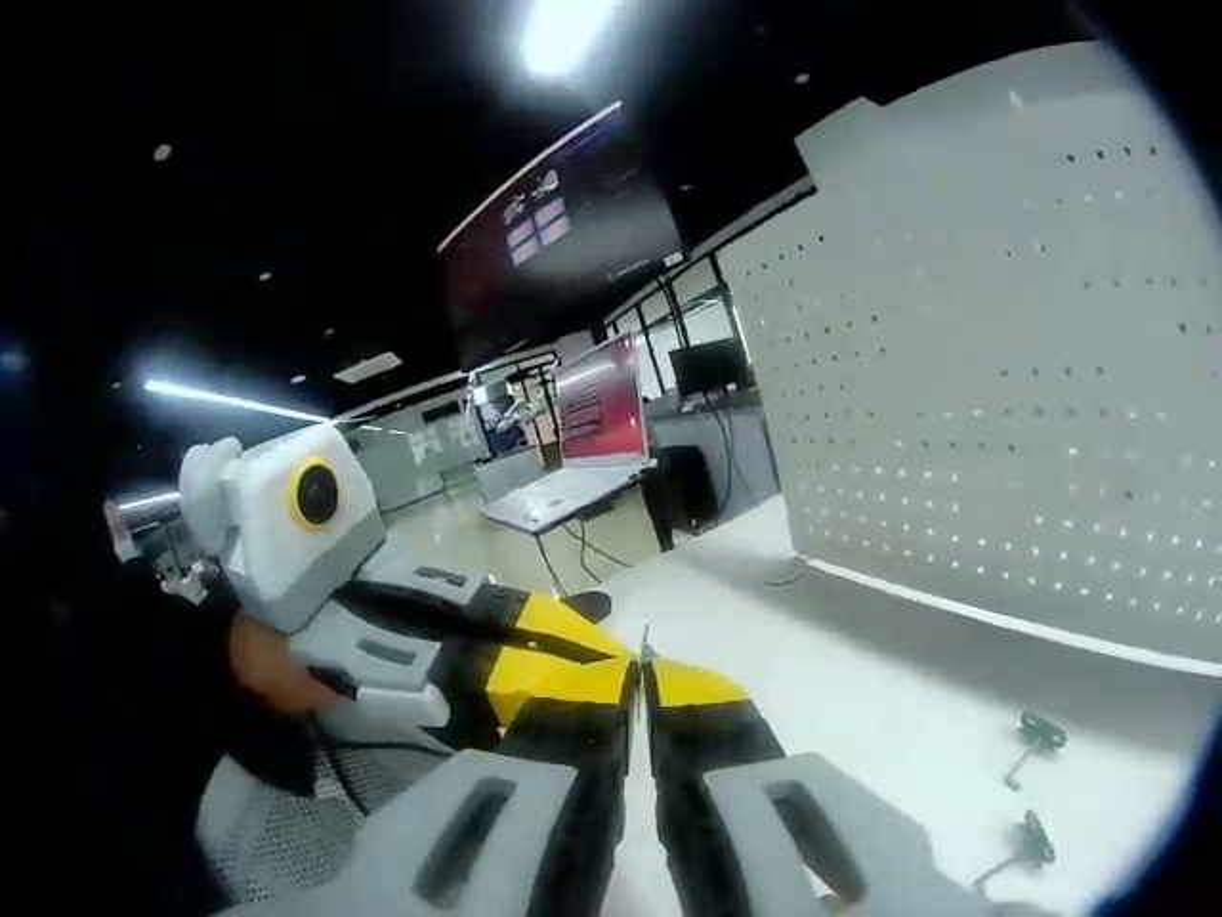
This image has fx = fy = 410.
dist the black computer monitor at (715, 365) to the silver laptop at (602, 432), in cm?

222.3

